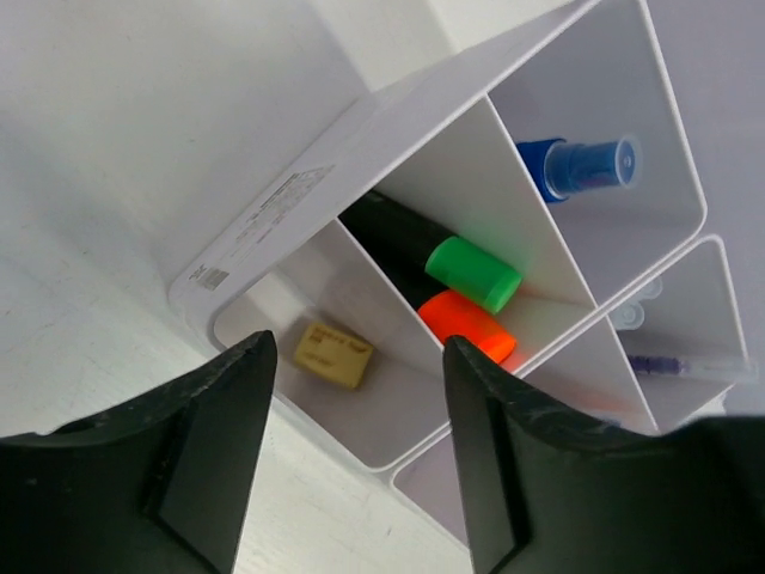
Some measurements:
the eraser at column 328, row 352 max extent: 3.3cm.
